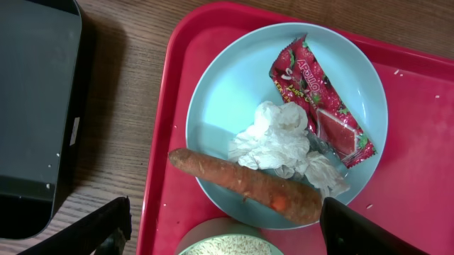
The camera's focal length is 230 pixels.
Q1. Which side edge, left or right, would the tray at (407, 191) leave the frame through if it took the longest horizontal path out?
A1. Left

Q2. Which side edge, right or left, would the tray at (407, 191) leave the frame through if it took the shortest horizontal path out?
A2. Right

